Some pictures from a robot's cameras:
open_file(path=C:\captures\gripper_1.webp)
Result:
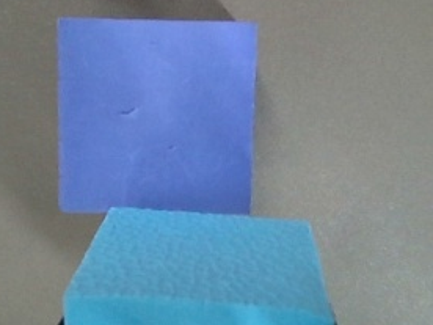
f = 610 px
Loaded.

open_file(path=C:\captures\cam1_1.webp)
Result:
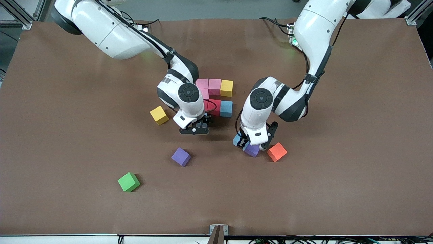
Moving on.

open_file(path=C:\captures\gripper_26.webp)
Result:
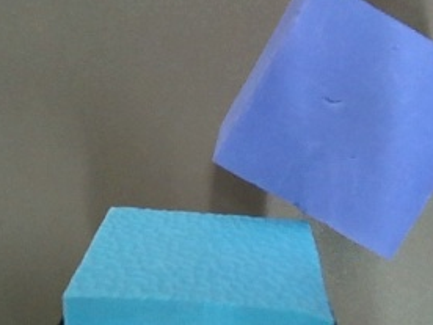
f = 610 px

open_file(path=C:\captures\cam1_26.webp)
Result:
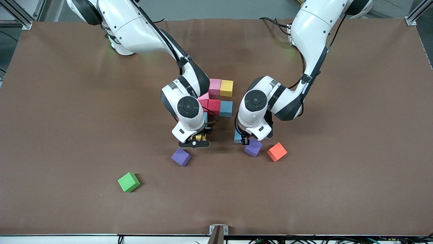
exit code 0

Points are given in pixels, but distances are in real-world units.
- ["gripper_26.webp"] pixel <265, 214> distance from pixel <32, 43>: 0.110 meters
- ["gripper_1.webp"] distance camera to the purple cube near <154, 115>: 0.187 meters
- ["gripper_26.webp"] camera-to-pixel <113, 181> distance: 0.238 meters
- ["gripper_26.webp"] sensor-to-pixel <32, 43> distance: 0.227 meters
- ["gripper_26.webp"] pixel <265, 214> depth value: 0.240 meters
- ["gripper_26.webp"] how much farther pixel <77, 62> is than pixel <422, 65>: 0.062 meters
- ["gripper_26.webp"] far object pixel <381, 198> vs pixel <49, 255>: pixel <49, 255>
